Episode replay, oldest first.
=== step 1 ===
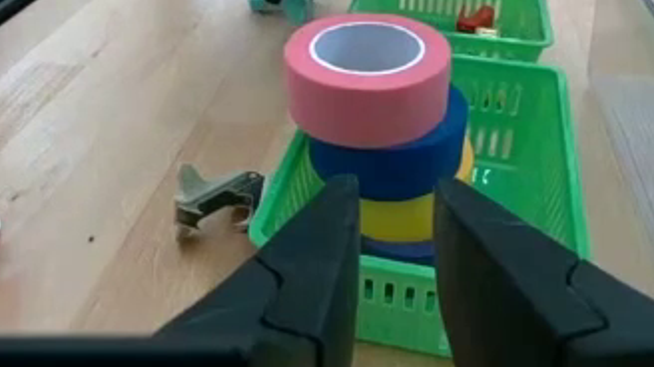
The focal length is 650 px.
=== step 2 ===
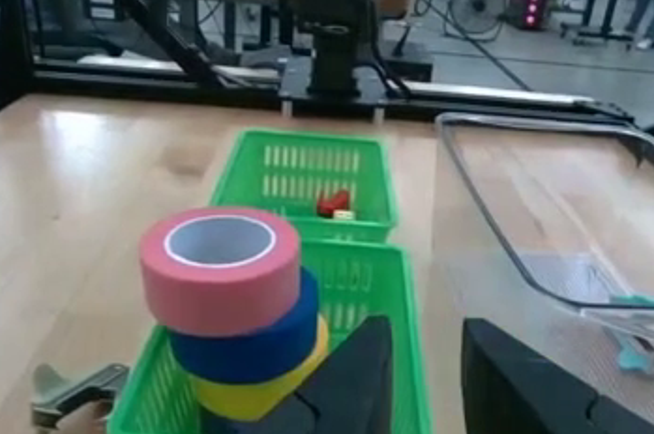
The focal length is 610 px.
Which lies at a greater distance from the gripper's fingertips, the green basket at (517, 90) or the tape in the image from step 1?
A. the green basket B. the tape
A
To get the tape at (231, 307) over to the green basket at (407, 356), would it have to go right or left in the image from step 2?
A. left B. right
B
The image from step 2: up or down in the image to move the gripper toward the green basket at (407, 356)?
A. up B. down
B
